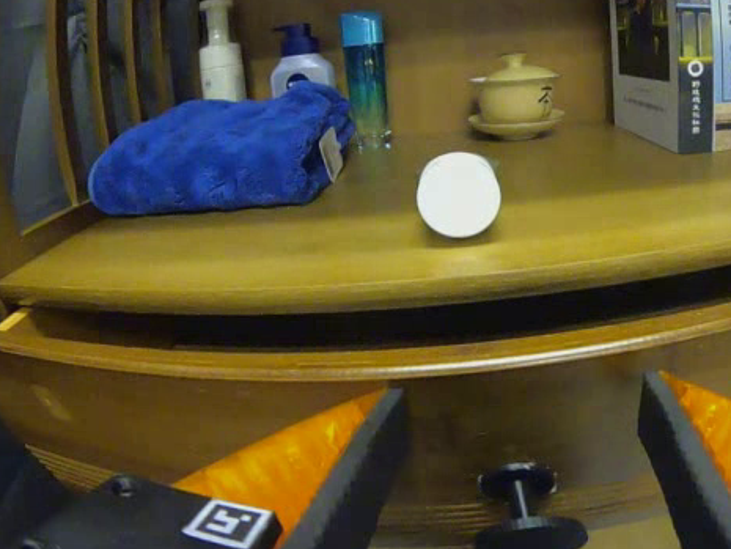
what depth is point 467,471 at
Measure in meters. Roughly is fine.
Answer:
0.16 meters
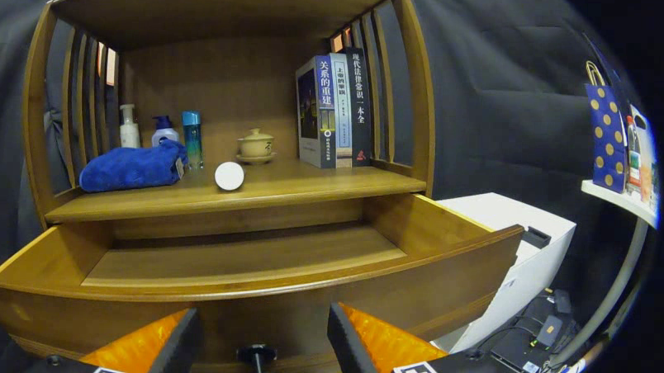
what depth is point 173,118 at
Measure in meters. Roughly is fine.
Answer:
0.56 meters
